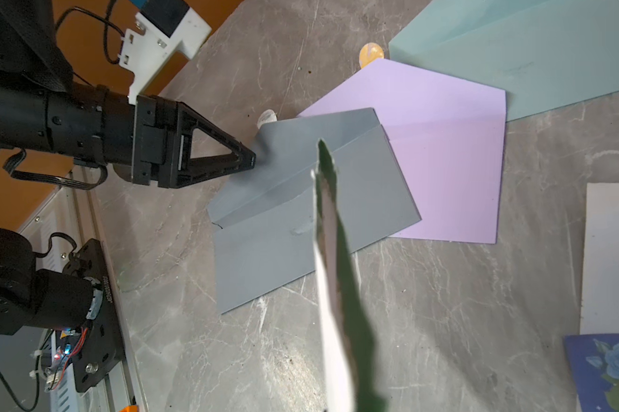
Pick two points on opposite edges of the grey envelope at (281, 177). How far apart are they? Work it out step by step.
Physical size ~ 12.8 cm
Edge pixels: (259, 131), (312, 242)
Size in the image = sqrt((312 - 259)**2 + (242 - 131)**2) = 123 px
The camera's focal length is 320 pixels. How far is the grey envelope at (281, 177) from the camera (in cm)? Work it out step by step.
Distance from the camera = focal length * physical size / size in the image = 320 * 12.8 / 123 = 33.3 cm
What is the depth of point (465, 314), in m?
0.233
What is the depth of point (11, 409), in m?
0.417
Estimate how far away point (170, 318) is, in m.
0.354
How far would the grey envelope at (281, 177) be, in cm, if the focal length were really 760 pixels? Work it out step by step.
Distance from the camera = focal length * physical size / size in the image = 760 * 12.8 / 123 = 79.1 cm
